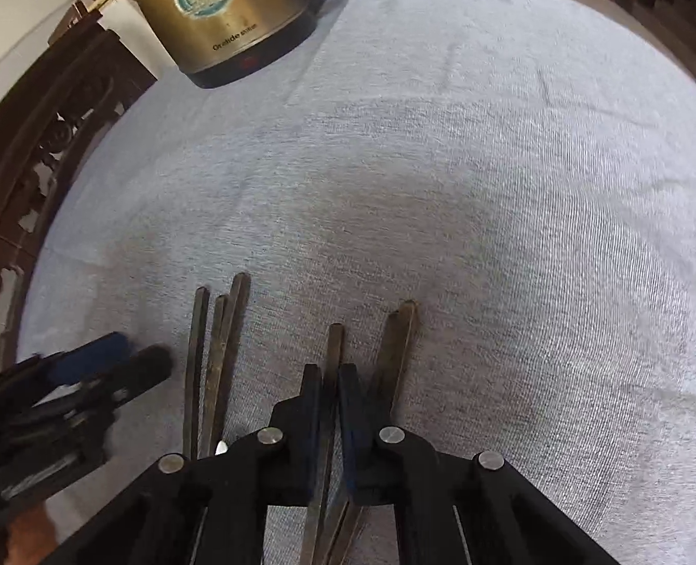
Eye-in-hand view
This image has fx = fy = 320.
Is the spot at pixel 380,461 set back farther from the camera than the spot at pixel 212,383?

no

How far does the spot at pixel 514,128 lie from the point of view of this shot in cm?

around 13.7 cm

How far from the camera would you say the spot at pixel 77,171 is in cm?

around 37.9 cm

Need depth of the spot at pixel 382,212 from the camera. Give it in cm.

around 14.1 cm

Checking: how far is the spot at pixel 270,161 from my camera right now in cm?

around 17.5 cm

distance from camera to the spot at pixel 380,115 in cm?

around 16.3 cm

